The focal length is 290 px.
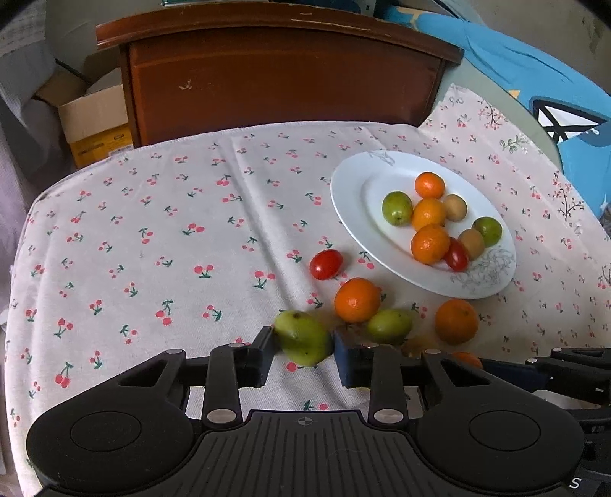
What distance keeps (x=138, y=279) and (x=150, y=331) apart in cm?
4.4

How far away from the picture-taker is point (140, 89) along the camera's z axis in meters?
0.230

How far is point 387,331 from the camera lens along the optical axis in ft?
0.532

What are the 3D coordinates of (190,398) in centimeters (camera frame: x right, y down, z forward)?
(-6.3, 7.3, 13.4)

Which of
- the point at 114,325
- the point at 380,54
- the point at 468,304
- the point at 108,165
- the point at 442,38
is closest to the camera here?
the point at 114,325

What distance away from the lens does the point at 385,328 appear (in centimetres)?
16.3

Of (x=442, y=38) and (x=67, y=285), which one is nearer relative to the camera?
(x=67, y=285)

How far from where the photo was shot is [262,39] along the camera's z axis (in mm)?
239

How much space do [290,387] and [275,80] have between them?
32.1 cm

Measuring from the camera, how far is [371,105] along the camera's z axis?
36.6cm

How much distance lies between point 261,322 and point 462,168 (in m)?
0.362

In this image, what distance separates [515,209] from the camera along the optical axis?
310mm

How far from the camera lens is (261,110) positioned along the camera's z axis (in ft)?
1.039

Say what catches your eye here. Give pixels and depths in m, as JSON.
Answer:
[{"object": "green fruit", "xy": [304, 338], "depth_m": 0.145}]

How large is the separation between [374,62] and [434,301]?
31.7 centimetres

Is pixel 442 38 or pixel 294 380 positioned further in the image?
pixel 442 38

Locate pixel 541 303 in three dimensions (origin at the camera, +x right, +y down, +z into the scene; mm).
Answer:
(237, 40, 214)

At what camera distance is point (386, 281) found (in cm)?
20.9
